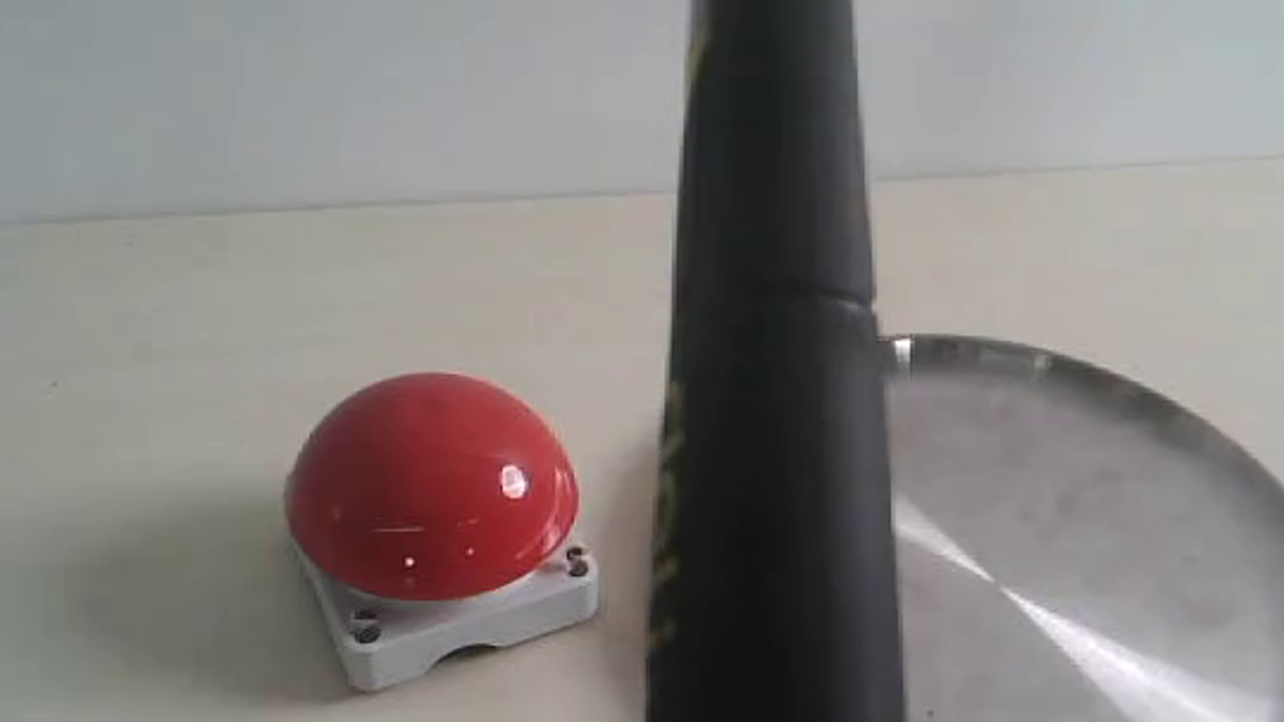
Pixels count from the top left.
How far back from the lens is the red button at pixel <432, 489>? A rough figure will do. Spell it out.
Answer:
fifteen inches
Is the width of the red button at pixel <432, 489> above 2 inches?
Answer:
yes
